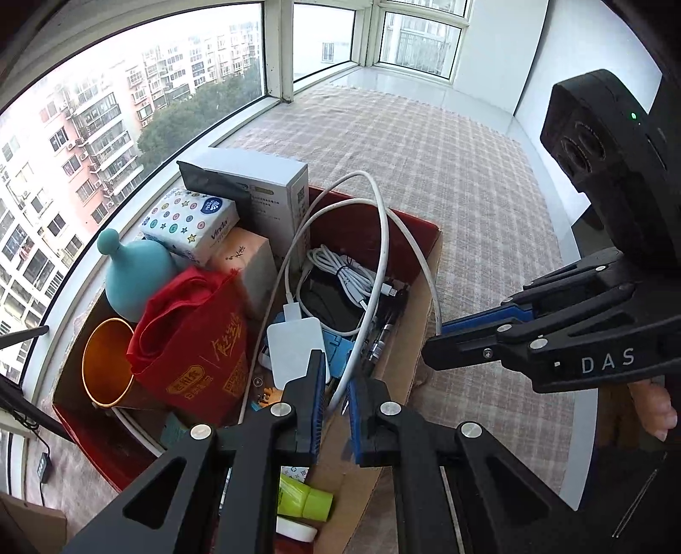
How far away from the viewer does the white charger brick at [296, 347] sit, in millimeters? 199 mm.
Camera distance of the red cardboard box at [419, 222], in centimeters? 20.8 cm.
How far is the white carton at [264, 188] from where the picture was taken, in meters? 0.185 m.
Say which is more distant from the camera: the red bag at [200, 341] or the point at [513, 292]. The point at [513, 292].
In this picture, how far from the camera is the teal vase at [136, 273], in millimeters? 136 mm.
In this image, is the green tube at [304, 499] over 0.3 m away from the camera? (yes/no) No.
